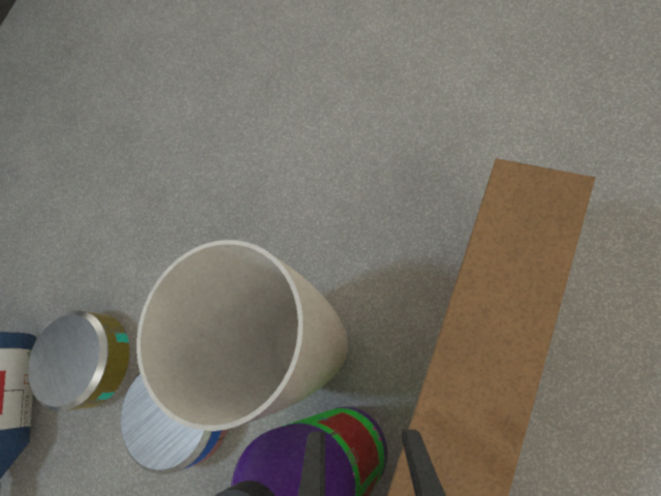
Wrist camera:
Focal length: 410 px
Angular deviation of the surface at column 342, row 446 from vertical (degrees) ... 0
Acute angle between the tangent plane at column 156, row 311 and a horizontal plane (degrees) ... 89
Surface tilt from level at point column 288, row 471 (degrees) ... 63
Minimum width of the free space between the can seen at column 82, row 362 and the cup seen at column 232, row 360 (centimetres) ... 14
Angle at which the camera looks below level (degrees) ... 67
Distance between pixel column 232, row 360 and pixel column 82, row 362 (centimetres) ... 16
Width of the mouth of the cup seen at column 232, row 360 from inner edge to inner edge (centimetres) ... 9
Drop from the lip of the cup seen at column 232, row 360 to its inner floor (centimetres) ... 14
